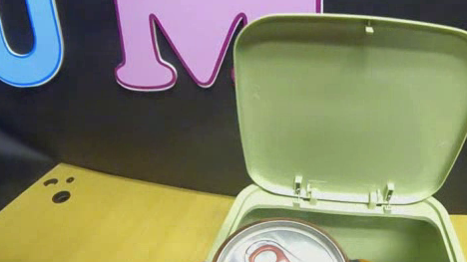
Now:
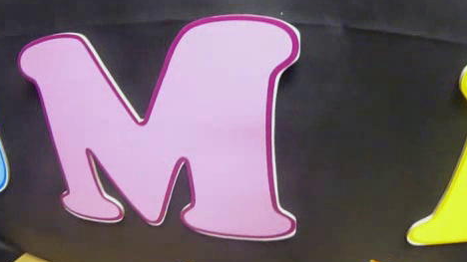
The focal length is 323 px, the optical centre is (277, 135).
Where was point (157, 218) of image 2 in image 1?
[208, 78]
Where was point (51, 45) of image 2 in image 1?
out of view
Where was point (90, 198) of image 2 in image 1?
[145, 66]
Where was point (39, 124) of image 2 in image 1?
[104, 0]
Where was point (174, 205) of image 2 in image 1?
[227, 62]
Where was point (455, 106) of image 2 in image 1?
out of view
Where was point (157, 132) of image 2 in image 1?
out of view
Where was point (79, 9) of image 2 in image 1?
out of view
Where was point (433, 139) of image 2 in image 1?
[457, 11]
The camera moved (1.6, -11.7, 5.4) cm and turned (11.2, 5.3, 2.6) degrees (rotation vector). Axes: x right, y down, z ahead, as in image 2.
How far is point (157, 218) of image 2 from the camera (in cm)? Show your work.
Match in image 1: (208, 78)
Lens distortion: too large to triangulate
Depth by eye: about 39.2 cm
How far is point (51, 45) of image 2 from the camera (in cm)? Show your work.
Match in image 1: out of view, so can't triangulate
Depth by eye: about 28.8 cm
